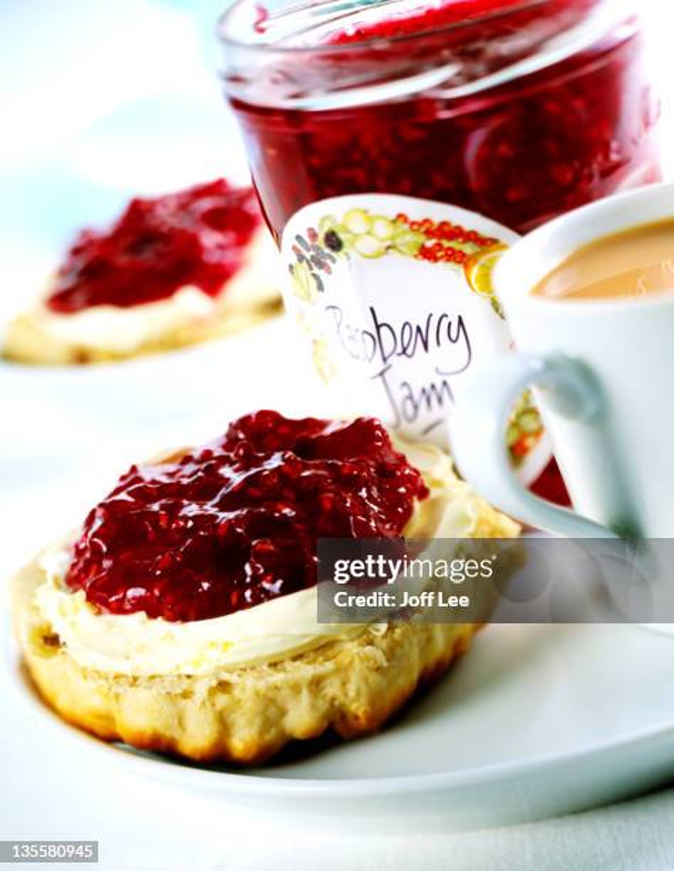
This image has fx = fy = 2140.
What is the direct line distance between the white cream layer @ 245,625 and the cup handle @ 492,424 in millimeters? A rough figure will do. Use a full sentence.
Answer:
The direct distance between the white cream layer @ 245,625 and the cup handle @ 492,424 works out to 45 mm.
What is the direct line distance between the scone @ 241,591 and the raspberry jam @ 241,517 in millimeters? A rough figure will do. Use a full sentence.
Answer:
The direct distance between the scone @ 241,591 and the raspberry jam @ 241,517 works out to 11 mm.
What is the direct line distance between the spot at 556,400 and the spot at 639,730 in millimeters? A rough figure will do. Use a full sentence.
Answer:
The direct distance between the spot at 556,400 and the spot at 639,730 works out to 43 mm.
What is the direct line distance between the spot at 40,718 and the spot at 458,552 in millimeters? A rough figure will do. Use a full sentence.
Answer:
The direct distance between the spot at 40,718 and the spot at 458,552 works out to 63 mm.
